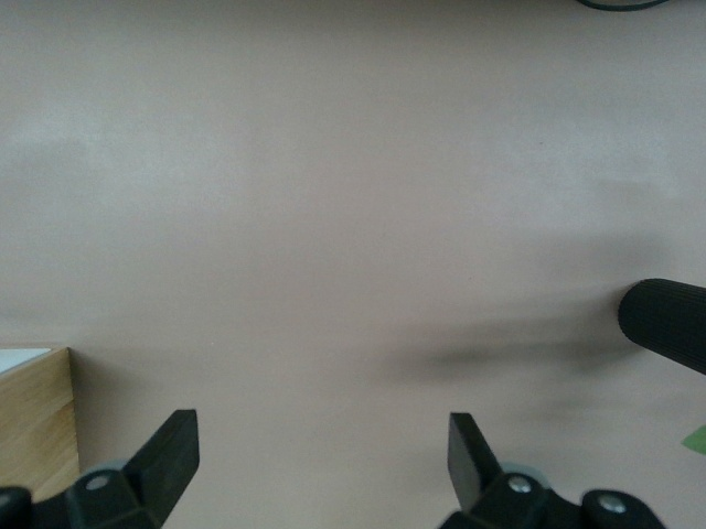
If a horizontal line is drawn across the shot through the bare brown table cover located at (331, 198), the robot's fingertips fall below it.
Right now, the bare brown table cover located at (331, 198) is 0.42 metres from the gripper tips.
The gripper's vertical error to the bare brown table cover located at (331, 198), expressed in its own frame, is 0.10 metres up.
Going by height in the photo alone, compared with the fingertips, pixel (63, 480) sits lower.
